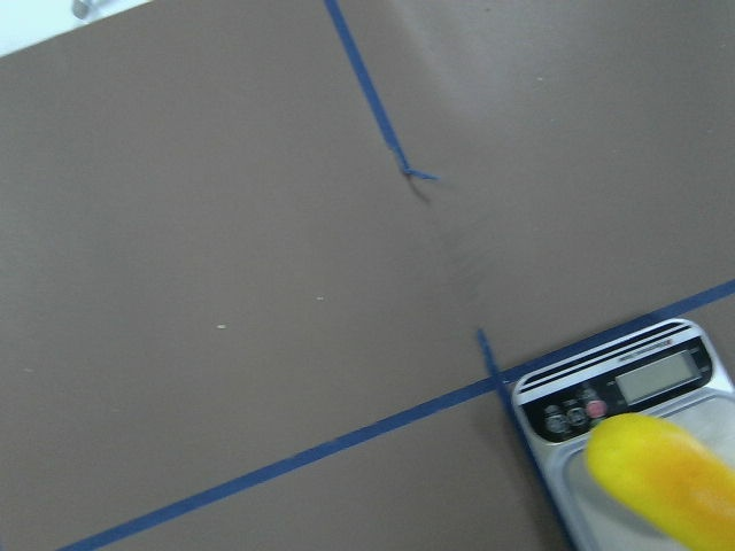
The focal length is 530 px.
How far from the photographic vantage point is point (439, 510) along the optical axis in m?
0.382

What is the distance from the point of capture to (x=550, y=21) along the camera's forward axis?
0.440 metres

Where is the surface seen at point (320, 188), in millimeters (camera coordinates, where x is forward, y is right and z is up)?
(422, -37, 70)

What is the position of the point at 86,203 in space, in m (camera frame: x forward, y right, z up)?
(0.424, -0.223, 0.059)

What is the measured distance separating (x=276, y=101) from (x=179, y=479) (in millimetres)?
301

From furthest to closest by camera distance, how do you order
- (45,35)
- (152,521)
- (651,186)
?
1. (45,35)
2. (651,186)
3. (152,521)

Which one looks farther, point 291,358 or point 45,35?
point 45,35

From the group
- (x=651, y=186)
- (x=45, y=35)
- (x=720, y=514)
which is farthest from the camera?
(x=45, y=35)

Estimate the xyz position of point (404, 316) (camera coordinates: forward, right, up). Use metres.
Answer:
(0.404, 0.028, -0.029)

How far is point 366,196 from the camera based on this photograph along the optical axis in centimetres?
42.0

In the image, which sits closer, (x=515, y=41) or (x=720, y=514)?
(x=720, y=514)

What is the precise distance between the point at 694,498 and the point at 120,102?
49.5 cm

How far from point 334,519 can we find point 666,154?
377mm

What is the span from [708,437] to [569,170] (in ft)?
0.702

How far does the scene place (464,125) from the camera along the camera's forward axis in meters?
0.427

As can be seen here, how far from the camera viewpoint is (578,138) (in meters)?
0.424

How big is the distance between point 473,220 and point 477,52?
0.468 feet

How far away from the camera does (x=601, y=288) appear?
0.405 metres

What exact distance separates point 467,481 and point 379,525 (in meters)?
0.071

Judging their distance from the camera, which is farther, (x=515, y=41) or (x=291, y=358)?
(x=515, y=41)

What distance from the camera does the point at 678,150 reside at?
16.56 inches

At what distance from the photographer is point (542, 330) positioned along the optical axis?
1.313ft

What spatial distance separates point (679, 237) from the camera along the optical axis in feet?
1.345
